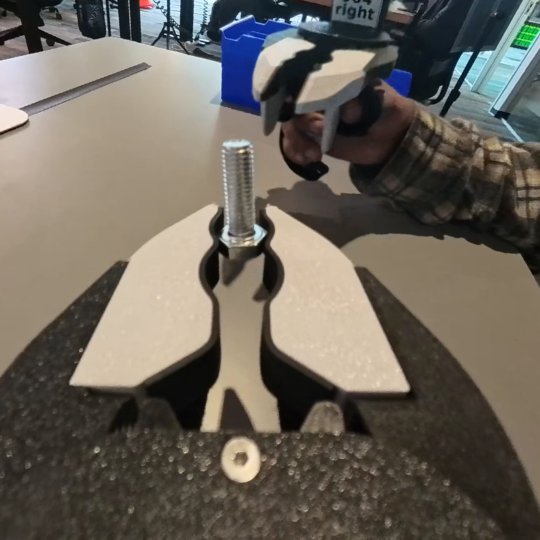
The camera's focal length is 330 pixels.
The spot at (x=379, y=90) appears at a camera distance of 0.260 m.
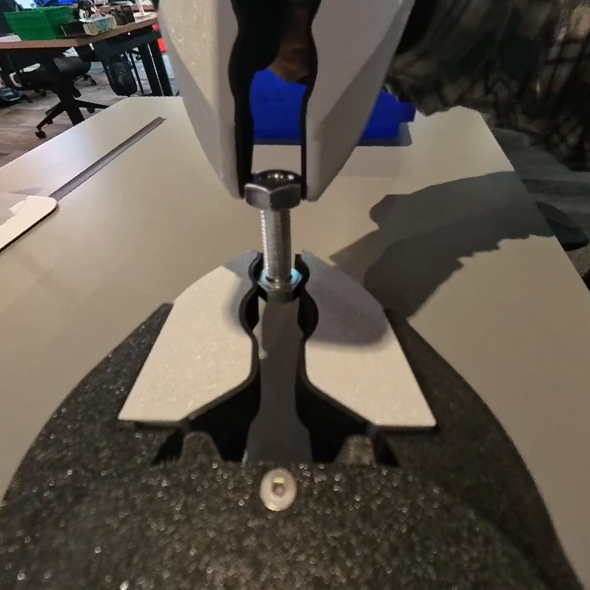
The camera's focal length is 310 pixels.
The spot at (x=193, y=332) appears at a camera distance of 0.084 m.
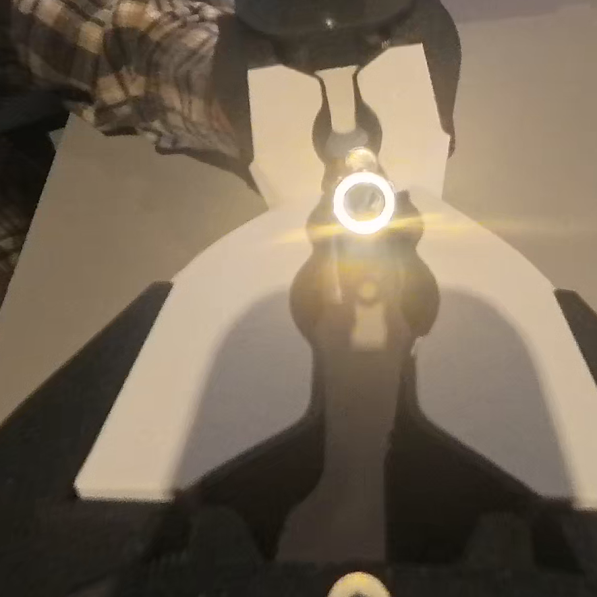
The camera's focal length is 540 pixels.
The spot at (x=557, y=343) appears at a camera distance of 0.081 m.
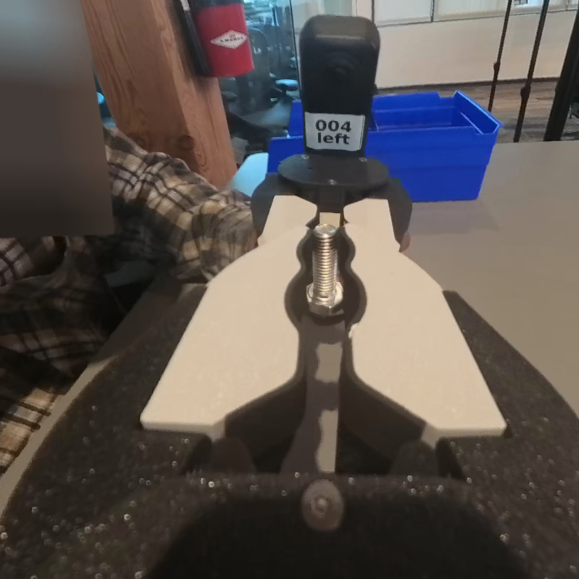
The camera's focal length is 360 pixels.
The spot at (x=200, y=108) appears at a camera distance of 0.739 m.
